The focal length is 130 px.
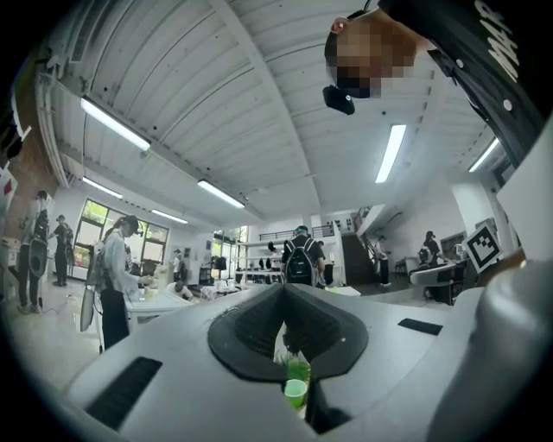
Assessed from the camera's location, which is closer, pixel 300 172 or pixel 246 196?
pixel 300 172

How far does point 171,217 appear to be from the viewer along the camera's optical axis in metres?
3.383

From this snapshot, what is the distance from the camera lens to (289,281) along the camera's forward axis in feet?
4.334

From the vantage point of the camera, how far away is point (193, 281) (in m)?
4.404

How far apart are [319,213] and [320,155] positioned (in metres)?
1.912

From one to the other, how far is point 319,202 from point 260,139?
6.936 feet

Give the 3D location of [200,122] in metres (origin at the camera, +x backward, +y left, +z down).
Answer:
(-1.335, 1.051, -1.307)

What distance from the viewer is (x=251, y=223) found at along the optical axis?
474.4 centimetres

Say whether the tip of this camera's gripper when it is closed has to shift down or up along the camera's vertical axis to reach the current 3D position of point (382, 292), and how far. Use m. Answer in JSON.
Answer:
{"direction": "down", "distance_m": 1.749}

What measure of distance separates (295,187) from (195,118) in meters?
2.282

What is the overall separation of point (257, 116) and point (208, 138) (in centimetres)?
80.4

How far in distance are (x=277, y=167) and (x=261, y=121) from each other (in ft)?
3.056

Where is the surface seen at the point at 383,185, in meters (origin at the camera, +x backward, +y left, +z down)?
(-2.707, -2.570, -0.877)

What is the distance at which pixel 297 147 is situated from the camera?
1659mm

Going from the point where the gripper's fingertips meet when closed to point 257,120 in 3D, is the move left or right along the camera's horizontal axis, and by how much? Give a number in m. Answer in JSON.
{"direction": "left", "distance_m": 0.306}

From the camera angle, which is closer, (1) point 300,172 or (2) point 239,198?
(1) point 300,172

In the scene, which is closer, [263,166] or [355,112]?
[355,112]

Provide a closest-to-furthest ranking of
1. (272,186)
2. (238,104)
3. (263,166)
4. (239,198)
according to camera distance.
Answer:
1. (238,104)
2. (263,166)
3. (272,186)
4. (239,198)

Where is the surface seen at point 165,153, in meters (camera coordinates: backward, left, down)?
(-1.553, 1.832, -1.075)

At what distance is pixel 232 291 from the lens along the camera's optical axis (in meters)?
2.533

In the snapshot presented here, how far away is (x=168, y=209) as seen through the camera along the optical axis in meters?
3.195

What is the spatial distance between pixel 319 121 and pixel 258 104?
798 millimetres

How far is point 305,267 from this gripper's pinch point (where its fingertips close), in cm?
131.6

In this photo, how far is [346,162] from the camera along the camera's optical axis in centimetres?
214.1

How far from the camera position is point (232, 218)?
14.929ft

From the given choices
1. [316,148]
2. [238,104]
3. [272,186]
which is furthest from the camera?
[272,186]

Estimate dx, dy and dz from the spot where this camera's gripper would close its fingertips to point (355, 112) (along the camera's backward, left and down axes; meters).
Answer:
(-1.150, -0.966, -1.447)
